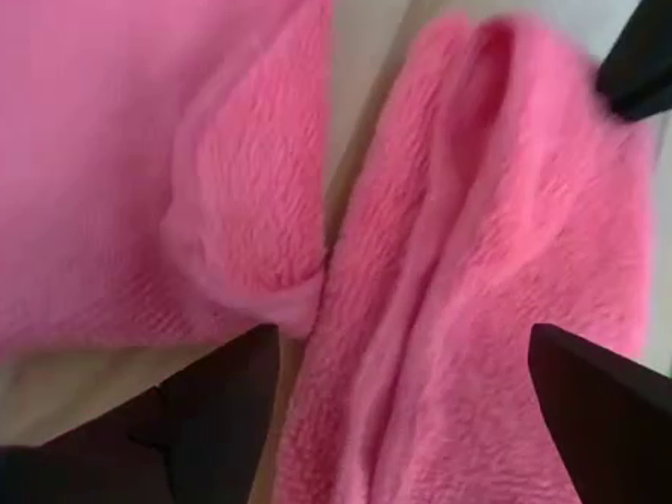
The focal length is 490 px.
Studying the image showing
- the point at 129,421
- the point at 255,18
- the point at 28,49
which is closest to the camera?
the point at 129,421

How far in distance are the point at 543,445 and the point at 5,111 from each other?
138 mm

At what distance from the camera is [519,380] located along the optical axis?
122 millimetres

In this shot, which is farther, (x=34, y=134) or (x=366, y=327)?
(x=366, y=327)

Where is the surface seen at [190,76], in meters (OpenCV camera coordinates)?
(-0.032, -0.039, 0.112)

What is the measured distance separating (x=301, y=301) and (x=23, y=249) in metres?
0.058

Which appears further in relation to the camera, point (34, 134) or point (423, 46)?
point (423, 46)

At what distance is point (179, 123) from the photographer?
0.364ft

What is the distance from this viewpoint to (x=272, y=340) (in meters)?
0.107

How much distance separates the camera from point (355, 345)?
121mm

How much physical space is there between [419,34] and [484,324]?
0.086m

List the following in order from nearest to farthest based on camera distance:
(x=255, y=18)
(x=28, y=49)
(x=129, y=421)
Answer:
(x=129, y=421) → (x=28, y=49) → (x=255, y=18)

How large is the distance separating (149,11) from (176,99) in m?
0.019

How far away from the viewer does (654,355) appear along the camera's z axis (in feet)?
0.684

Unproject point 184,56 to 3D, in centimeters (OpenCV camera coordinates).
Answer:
(-3.3, -4.3, 11.1)

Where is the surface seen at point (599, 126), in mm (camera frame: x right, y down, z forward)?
(71, -33, 127)

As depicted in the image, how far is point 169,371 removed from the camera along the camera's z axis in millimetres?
114

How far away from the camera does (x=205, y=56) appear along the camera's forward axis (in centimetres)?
11.4

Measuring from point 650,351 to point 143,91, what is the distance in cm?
21.8

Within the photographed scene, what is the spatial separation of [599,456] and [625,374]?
16 mm

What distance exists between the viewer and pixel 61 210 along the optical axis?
0.330 ft

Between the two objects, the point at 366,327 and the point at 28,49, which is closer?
the point at 28,49

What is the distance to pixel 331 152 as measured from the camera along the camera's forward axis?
0.134 meters
